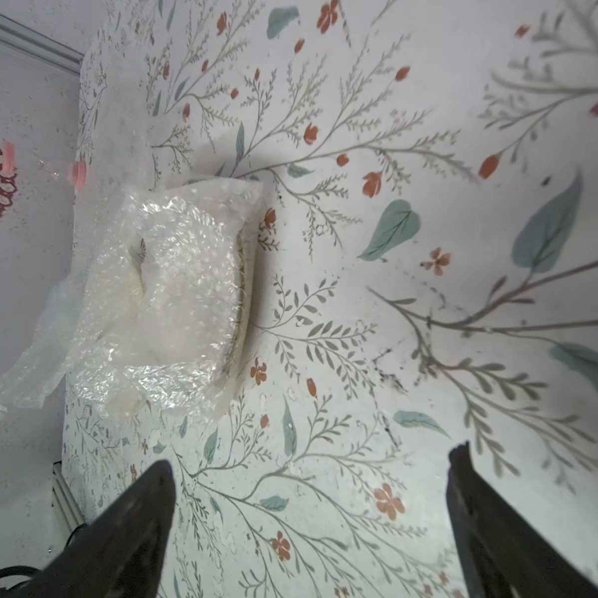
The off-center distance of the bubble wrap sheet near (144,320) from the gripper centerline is 0.11 m to the left.
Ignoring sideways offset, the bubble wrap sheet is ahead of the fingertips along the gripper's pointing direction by 0.13 m.
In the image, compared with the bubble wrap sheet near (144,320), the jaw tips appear lower.
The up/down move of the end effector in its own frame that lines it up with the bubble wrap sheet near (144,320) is 0.03 m down.
